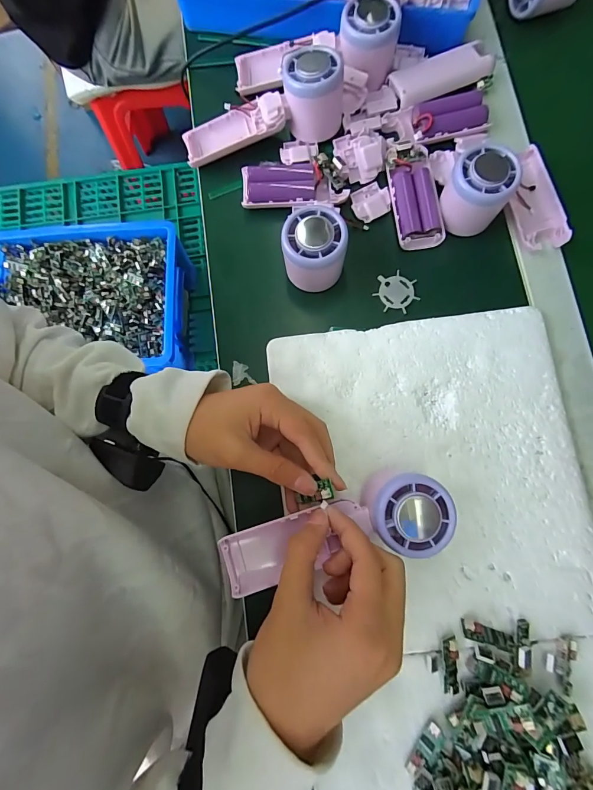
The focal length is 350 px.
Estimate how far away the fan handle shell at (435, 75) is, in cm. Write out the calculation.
Endpoints: (395, 93), (491, 54)
Real size ≈ 10.6 cm
Apparent size = sqrt((491 - 395)^2 + (93 - 54)^2) = 104 px
Distance = focal length * real size / apparent size = 350 * 10.6 / 104 = 35.7 cm
